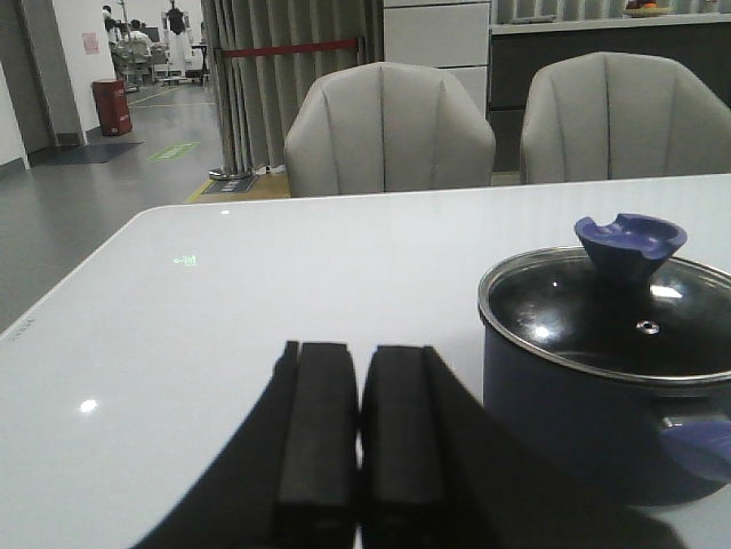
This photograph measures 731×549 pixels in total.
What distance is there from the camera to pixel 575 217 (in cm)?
75.0

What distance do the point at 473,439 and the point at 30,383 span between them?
1.594 feet

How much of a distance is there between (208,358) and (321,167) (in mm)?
809

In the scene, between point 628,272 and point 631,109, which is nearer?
point 628,272

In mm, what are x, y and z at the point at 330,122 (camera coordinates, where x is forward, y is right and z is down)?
(1259, -81, -283)

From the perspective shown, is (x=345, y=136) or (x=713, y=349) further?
(x=345, y=136)

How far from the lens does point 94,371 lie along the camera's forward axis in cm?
47.2

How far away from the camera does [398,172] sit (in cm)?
131.8

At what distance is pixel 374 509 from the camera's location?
0.074 meters

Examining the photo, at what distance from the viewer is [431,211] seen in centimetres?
81.4

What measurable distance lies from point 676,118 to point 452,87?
0.489m

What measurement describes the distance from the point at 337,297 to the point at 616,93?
3.283ft

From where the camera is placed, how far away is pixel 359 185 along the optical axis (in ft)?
4.300

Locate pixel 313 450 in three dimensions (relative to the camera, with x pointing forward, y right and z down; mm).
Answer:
(80, -8, 28)

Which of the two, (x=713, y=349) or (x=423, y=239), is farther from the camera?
(x=423, y=239)

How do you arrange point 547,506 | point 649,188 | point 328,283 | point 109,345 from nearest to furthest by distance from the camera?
point 547,506
point 109,345
point 328,283
point 649,188

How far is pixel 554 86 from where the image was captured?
49.26 inches

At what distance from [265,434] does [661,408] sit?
253mm

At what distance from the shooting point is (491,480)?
69 millimetres

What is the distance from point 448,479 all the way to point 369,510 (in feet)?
0.037

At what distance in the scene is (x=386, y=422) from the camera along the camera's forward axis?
0.087 meters

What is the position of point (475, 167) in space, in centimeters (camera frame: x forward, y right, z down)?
(122.8, 23.9, -17.8)

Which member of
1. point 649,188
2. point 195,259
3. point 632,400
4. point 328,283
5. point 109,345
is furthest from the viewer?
point 649,188
